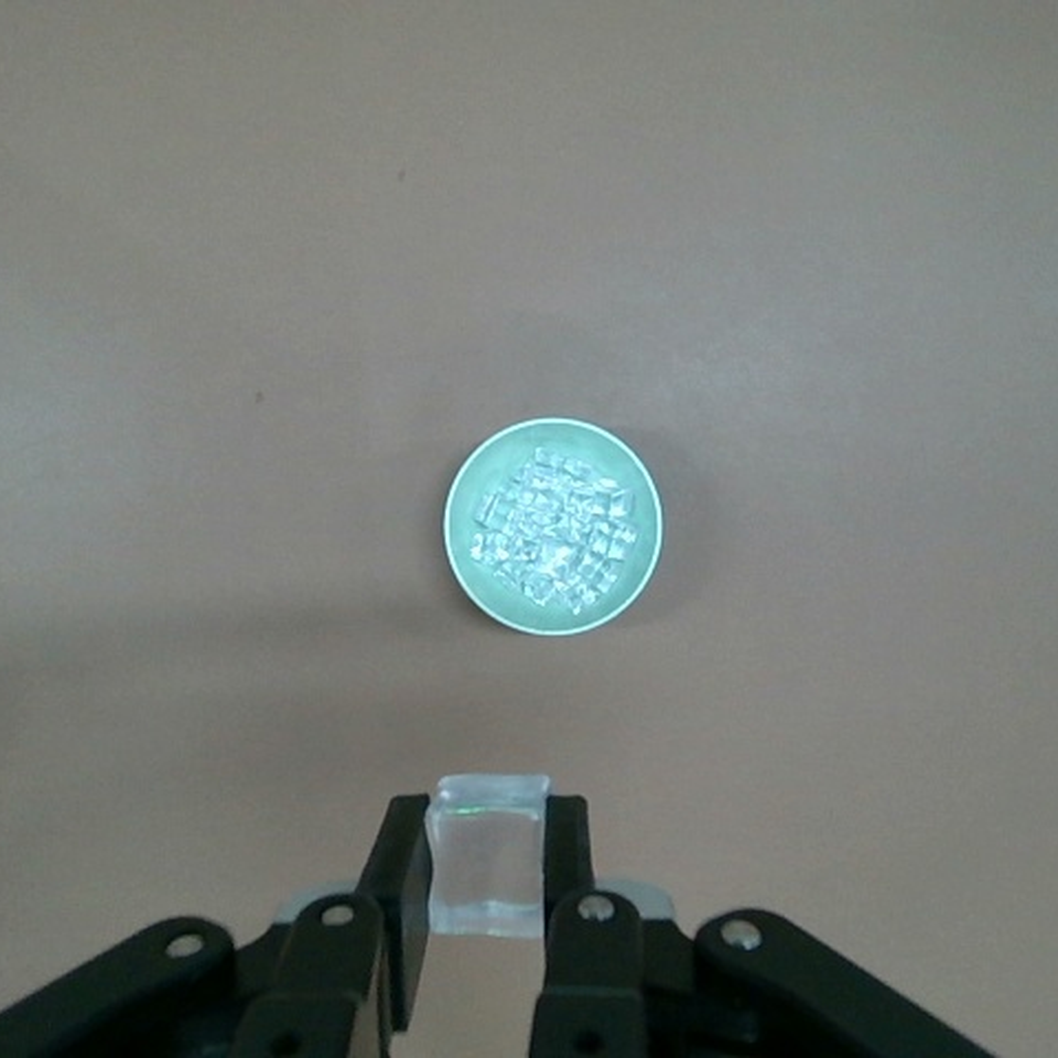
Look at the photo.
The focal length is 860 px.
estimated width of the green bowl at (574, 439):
0.138 m
